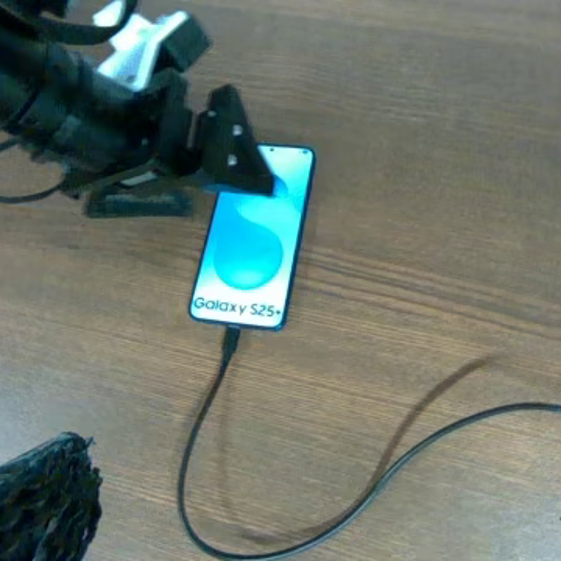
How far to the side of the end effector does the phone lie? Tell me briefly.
Probably 7.3 cm to the left.

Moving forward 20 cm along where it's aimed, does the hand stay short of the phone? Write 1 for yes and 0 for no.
1

